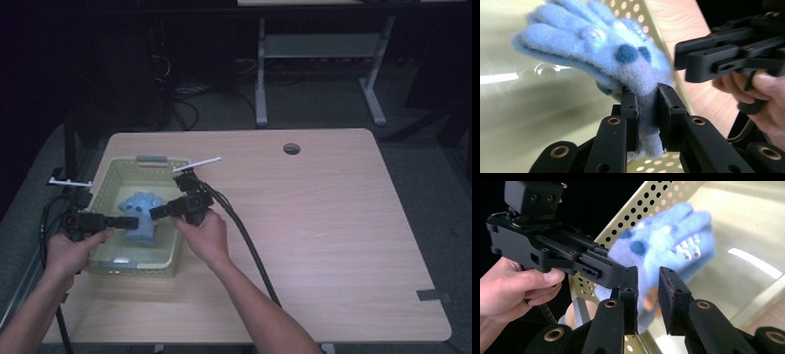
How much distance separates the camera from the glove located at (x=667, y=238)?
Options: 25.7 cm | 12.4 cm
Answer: 12.4 cm
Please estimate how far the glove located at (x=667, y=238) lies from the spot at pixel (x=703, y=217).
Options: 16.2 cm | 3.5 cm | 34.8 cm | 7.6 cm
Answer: 3.5 cm
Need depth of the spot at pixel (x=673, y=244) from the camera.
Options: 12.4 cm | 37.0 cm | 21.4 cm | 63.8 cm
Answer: 12.4 cm
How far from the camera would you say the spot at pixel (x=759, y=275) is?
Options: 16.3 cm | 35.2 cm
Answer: 16.3 cm
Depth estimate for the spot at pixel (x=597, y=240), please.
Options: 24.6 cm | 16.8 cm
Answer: 24.6 cm
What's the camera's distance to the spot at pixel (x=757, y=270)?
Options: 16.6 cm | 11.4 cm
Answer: 16.6 cm
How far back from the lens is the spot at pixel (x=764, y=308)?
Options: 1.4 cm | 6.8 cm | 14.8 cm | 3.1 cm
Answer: 14.8 cm
